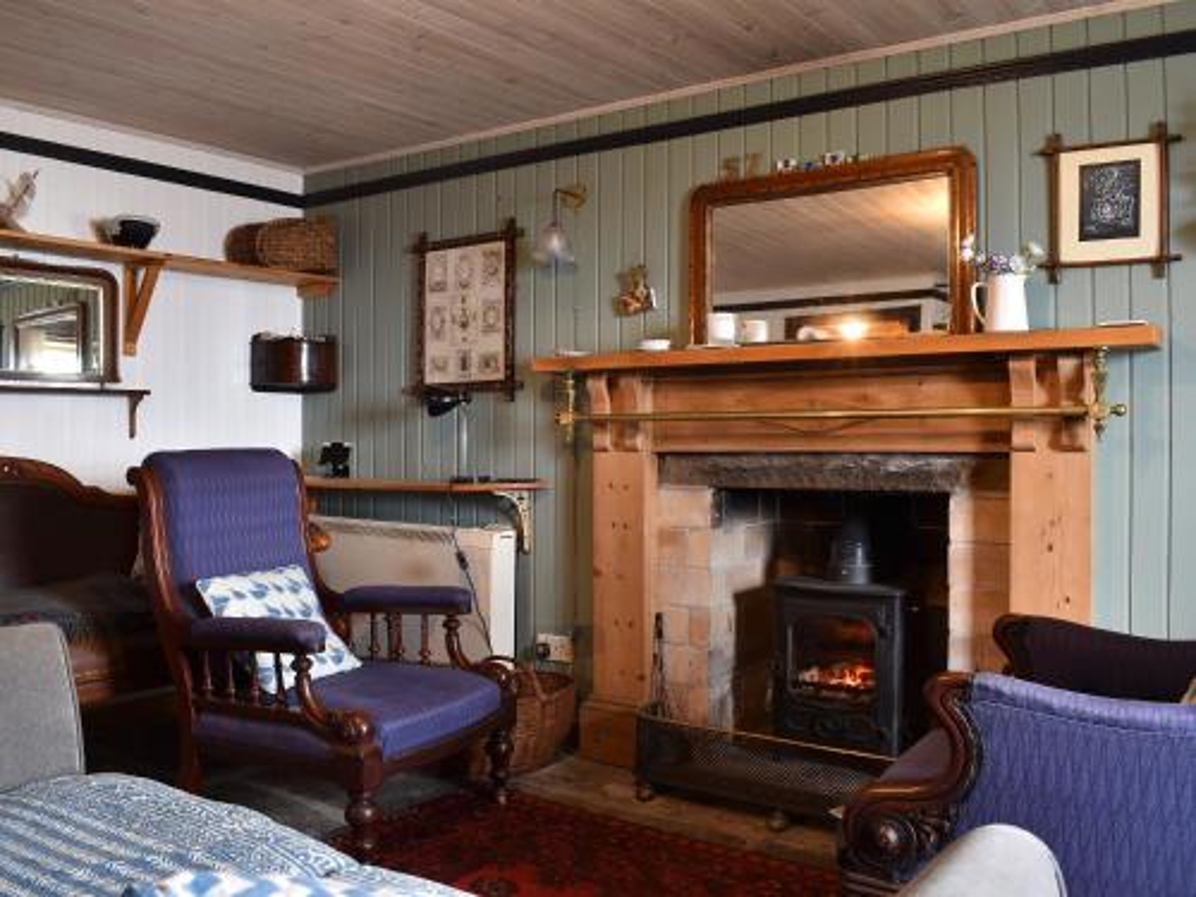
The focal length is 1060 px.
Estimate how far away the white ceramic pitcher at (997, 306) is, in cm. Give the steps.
Edges: (1000, 273), (1000, 332)
Real span: about 16.3 cm
Span in the image = 332 - 273 = 59 px
Depth = focal length * real span / span in the image = 1060 * 16.3 / 59 = 292.8 cm
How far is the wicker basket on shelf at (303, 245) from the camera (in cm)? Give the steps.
Edges: (257, 245), (339, 245)
Real span: about 34.9 cm
Span in the image = 339 - 257 = 82 px
Depth = focal length * real span / span in the image = 1060 * 34.9 / 82 = 451.1 cm
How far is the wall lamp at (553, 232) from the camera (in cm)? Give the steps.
Edges: (564, 185), (551, 267)
Real span: about 30.7 cm
Span in the image = sqrt((564 - 551)^2 + (267 - 185)^2) = 83 px
Depth = focal length * real span / span in the image = 1060 * 30.7 / 83 = 392.1 cm
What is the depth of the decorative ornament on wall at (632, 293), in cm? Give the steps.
Edges: (634, 264), (634, 316)
Real span: about 18.4 cm
Span in the image = 316 - 264 = 52 px
Depth = focal length * real span / span in the image = 1060 * 18.4 / 52 = 375.1 cm
